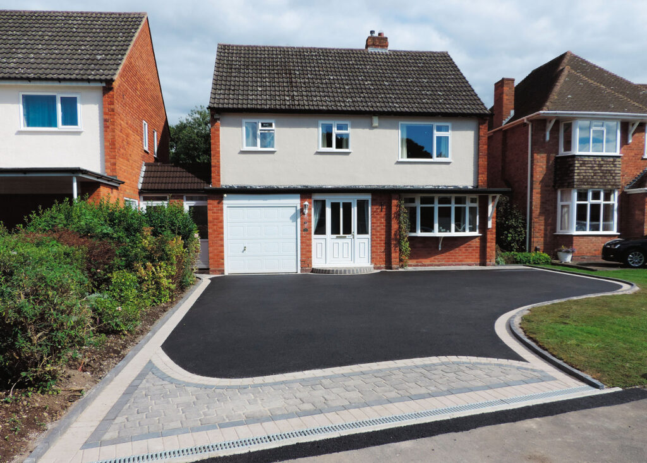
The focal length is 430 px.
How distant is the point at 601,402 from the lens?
4406 mm

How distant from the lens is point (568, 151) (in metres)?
17.9

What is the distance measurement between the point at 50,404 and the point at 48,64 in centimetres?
1385

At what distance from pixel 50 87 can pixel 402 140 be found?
12.0m

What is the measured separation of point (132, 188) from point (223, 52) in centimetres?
658

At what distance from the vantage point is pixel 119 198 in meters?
14.3

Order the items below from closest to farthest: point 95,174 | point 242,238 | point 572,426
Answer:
point 572,426 < point 95,174 < point 242,238

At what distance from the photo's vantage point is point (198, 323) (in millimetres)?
7758

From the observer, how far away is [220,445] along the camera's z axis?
11.8 feet

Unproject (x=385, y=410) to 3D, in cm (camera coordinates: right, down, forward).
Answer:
(60, 174, 423)

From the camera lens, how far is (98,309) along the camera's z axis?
6445 mm

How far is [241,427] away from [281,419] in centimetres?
38

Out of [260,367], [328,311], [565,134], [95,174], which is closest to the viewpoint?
[260,367]

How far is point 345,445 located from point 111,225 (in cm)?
831

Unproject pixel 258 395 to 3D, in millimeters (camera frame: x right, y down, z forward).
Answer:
(-686, 1723, 4559)

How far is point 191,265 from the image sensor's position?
11984 mm

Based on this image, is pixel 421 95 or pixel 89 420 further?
pixel 421 95

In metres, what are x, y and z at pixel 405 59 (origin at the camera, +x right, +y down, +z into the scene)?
(3.49, -7.29, 18.38)

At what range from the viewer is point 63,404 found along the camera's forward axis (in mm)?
4242

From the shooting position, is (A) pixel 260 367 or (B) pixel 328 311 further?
(B) pixel 328 311

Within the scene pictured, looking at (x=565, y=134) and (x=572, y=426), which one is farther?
(x=565, y=134)

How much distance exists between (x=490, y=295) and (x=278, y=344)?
6101 mm

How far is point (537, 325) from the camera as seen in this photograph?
23.7 feet
